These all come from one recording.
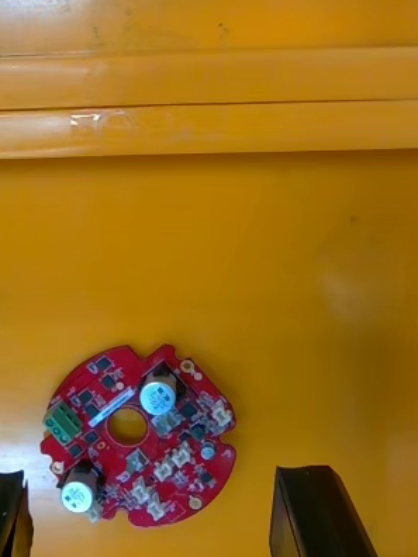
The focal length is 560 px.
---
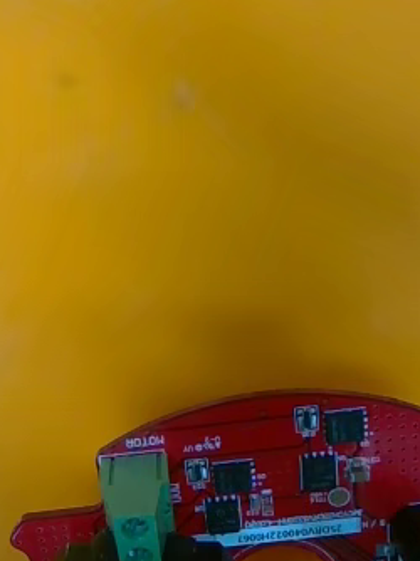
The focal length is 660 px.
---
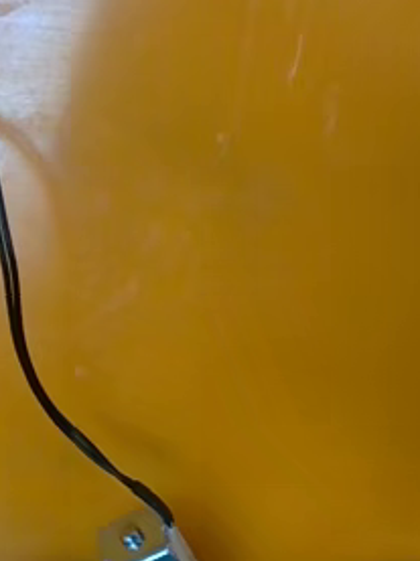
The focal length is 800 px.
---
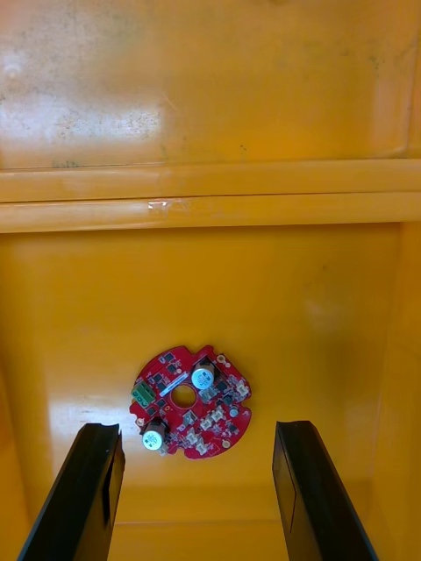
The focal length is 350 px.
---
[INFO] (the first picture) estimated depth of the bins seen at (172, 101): 0.166 meters.
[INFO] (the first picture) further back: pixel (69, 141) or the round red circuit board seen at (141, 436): The round red circuit board seen at (141, 436).
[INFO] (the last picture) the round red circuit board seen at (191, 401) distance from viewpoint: 0.266 meters.
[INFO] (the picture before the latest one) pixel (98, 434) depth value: 0.123 meters.
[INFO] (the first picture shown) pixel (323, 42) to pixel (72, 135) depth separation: 0.058 meters.
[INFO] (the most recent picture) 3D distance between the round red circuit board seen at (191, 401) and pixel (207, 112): 0.208 meters.
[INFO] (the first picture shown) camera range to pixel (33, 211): 0.237 meters.
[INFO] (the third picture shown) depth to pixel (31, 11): 0.113 meters.
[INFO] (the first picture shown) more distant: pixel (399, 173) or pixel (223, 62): Pixel (399, 173).
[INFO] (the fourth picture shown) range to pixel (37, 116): 0.222 meters.
